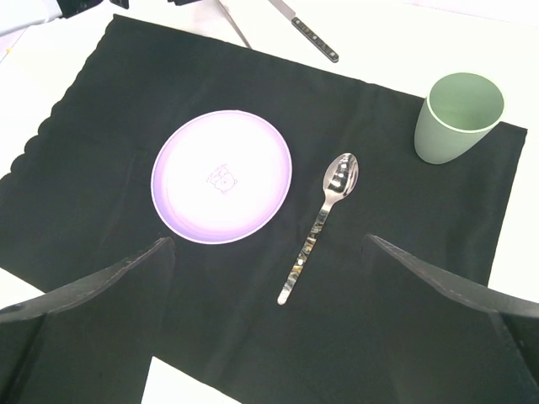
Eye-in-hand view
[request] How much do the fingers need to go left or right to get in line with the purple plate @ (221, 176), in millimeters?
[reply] 68 to the left
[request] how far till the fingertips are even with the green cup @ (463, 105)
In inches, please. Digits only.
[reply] 10
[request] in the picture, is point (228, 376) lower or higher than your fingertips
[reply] lower
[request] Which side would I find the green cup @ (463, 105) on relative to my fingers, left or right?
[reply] right
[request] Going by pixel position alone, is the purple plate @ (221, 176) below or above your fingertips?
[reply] above
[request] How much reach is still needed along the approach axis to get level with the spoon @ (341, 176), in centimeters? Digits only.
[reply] 22
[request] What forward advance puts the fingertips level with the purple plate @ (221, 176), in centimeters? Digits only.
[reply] 25
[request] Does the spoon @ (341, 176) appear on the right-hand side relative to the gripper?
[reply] yes
